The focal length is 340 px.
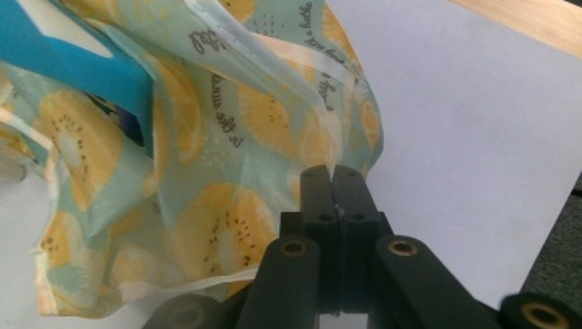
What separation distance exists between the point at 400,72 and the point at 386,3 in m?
0.075

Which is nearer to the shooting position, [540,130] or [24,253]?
[540,130]

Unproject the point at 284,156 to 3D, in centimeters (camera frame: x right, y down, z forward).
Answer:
(-0.3, -0.3, 15.7)

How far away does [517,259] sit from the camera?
257 mm

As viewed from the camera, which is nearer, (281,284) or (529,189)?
(281,284)

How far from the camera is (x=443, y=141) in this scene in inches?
11.31

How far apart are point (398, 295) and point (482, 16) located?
33.9cm

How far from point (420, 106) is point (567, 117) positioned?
0.119 m

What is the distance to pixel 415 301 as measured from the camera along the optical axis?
5.6 cm

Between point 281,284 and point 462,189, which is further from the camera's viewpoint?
point 462,189

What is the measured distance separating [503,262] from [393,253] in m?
0.243

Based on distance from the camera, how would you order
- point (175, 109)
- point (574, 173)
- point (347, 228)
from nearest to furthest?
1. point (347, 228)
2. point (175, 109)
3. point (574, 173)

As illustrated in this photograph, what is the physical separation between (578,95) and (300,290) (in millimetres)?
337

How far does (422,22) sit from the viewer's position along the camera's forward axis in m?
0.318

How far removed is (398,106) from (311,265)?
26.1 centimetres

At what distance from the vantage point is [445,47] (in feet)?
1.013

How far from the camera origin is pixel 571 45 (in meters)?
0.298

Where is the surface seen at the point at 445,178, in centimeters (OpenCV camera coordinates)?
(12.9, 1.2, 27.9)

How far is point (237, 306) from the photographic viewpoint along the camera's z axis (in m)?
0.064

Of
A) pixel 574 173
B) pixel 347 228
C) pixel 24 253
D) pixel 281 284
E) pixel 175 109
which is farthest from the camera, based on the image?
pixel 24 253

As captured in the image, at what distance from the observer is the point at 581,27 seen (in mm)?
304

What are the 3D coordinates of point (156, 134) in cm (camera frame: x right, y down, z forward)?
(-5.2, -1.2, 13.4)

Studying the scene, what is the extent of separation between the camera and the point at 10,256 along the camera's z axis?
31.0cm
